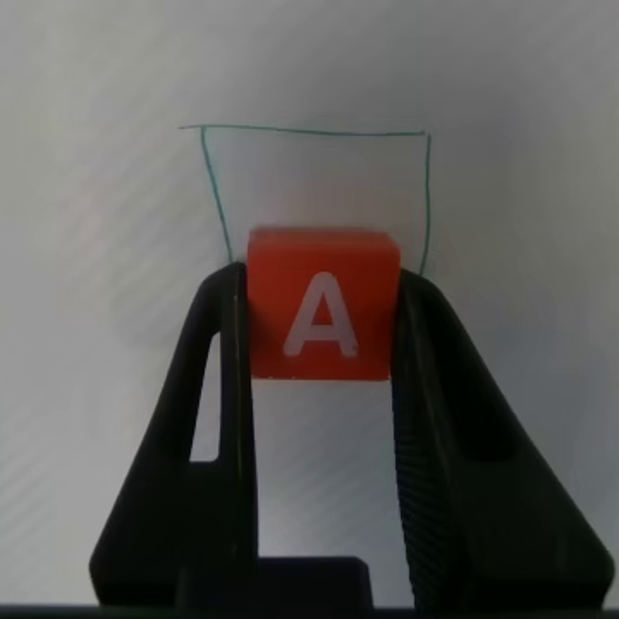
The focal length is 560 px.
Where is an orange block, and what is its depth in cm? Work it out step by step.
Pixel: (320, 272)
Endpoints: (248, 304), (394, 304)
Apparent size = 394 − 248 = 146 px
True size ≈ 2.8 cm
Distance from the camera = focal length × true size ÷ apparent size = 560 × 2.8 ÷ 146 = 10.7 cm
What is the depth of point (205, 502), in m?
0.07
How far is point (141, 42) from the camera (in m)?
0.11
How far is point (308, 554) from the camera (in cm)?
15.6
